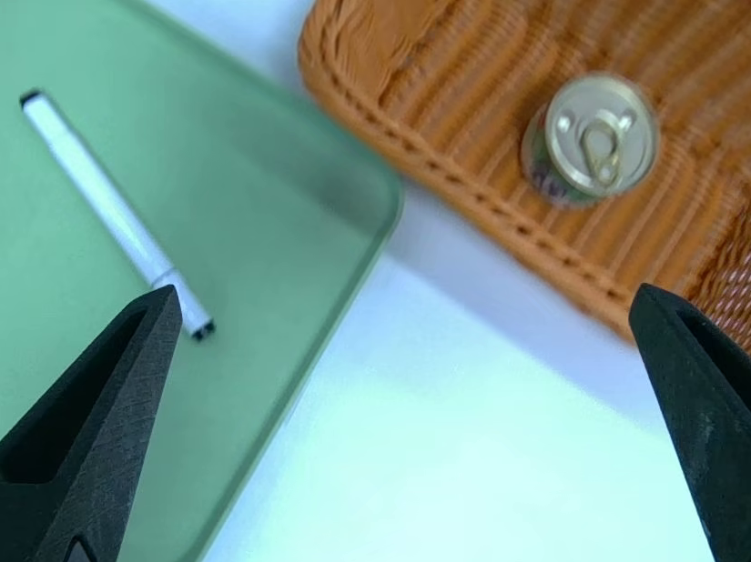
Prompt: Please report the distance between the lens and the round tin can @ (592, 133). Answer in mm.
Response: 315 millimeters

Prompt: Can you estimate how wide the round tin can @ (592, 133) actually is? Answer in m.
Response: 0.07 meters

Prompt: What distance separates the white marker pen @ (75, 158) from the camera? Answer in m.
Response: 0.30 meters

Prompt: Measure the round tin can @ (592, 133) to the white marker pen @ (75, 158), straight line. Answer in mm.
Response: 270 millimeters

